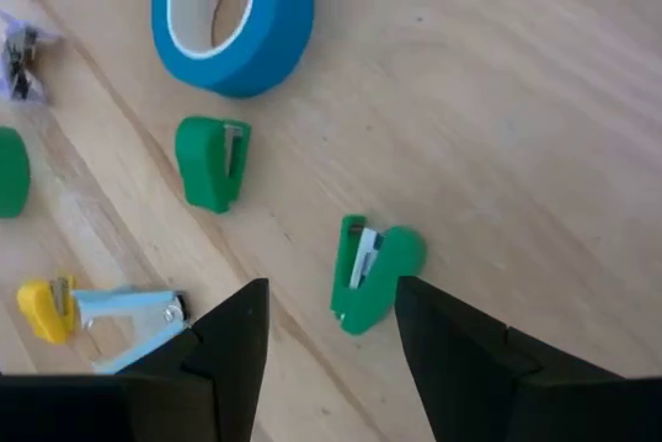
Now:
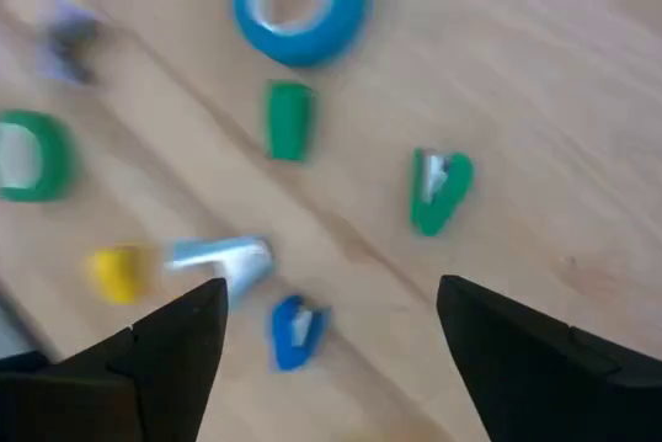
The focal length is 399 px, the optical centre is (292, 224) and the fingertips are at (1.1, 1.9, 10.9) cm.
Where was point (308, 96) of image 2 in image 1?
[239, 134]
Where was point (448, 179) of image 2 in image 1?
[379, 261]
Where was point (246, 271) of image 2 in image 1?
[156, 332]
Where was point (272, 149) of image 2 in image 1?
[187, 195]
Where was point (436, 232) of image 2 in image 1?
[363, 331]
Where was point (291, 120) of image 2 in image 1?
[205, 161]
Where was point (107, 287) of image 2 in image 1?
[38, 322]
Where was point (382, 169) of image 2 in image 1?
[313, 233]
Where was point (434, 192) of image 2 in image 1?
[362, 275]
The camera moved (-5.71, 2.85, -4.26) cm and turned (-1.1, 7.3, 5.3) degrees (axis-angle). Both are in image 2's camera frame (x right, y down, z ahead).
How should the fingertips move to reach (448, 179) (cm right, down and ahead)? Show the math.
In image 1: (379, 261)
Lens distortion: small
Corrected for the turn = (379, 261) rotated by (1.1, -7.3, -5.3) degrees = (330, 247)
Parallax in x = 330 − 448 = -118 px
Pixels from centre = 330 − 292 = 38 px
Depth = (focal length × move right − pixels from centre × move ahead) / parallax = (399 × (-5.71) − 38 × (-4.26)) / (-118) = (-2278.29 − (-161.88)) / (-118) = -2116.41 / (-118) = 17.9 cm
Right of the camera = (x − centre x) × depth / focal length = (448 − 292) × 17.9 / 399 = 7.0 cm
Down from the camera = (y − centre y) × depth / focal length = (179 − 224) × 17.9 / 399 = -2.0 cm
From the fingertips = (right, down, depth) − fingertips = (7.0, -2.0, 17.9) − (1.1, 1.9, 10.9) = (5.9, -3.9, 7.0) cm
Between the fingers? no
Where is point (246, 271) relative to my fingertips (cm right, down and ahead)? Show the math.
In image 1: (156, 332)
Lens distortion: small
Corrected for the turn = (156, 332) rotated by (1.1, -7.3, -5.3) degrees = (108, 344)
Parallax in x = 108 − 246 = -138 px
Pixels from centre = 108 − 292 = -184 px
Depth = (focal length × move right − pixels from centre × move ahead) / parallax = (399 × (-5.71) − (-184) × (-4.26)) / (-138) = (-2278.29 − 783.84) / (-138) = -3062.13 / (-138) = 22.2 cm
Right of the camera = (x − centre x) × depth / focal length = (246 − 292) × 22.2 / 399 = -2.6 cm
Down from the camera = (y − centre y) × depth / focal length = (271 − 224) × 22.2 / 399 = 2.6 cm
From the fingertips = (right, down, depth) − fingertips = (-2.6, 2.6, 22.2) − (1.1, 1.9, 10.9) = (-3.7, 0.7, 11.3) cm
Between the fingers? no
